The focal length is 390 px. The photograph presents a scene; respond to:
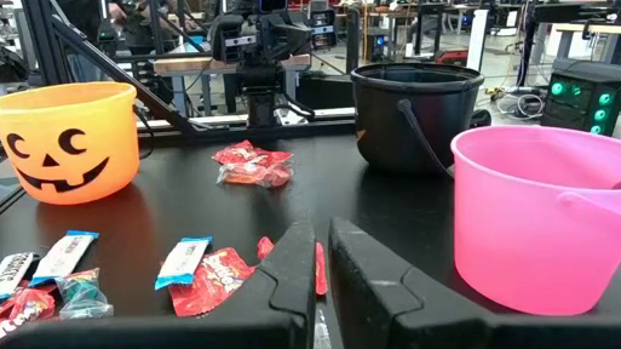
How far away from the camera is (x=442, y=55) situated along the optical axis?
497.0 cm

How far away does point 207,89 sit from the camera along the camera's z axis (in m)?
2.50

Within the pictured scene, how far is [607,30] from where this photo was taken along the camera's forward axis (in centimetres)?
304.1

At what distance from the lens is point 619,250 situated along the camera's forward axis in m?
0.29

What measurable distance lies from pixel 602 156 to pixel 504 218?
134 mm

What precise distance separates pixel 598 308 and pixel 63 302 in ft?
1.45

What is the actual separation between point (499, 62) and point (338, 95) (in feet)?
10.38

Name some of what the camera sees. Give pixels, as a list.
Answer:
- thin red-striped wrapper [320, 275]

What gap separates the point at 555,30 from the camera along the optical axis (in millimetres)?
3583

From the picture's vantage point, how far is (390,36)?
215.57 inches

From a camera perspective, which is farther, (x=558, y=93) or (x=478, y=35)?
(x=478, y=35)

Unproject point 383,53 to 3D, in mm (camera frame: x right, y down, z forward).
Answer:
(1003, -1690, 5609)

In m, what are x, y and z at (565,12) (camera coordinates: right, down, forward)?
(2.132, -1.356, 3.450)

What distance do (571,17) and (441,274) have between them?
12.943ft

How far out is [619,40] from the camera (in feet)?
11.02

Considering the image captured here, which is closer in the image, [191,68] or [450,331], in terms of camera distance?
[450,331]

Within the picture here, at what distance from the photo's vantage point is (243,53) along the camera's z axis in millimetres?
552

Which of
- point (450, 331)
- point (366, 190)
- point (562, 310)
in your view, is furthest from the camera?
point (366, 190)
